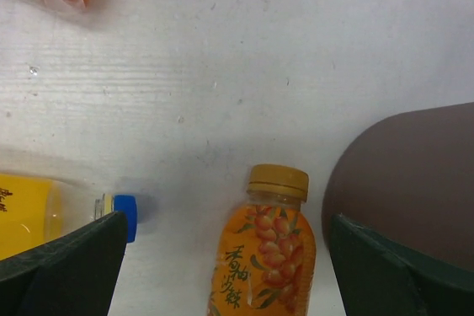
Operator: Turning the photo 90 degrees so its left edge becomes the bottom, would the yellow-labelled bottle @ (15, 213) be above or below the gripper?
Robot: below
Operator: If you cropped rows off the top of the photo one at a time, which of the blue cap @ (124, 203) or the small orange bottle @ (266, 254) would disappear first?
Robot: the blue cap
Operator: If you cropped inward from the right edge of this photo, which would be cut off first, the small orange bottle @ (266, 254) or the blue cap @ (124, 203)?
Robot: the small orange bottle
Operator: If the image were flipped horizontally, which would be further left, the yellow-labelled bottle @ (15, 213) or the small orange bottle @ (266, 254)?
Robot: the small orange bottle
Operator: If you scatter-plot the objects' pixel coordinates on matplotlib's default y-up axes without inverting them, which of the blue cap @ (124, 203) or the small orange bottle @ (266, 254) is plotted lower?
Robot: the blue cap
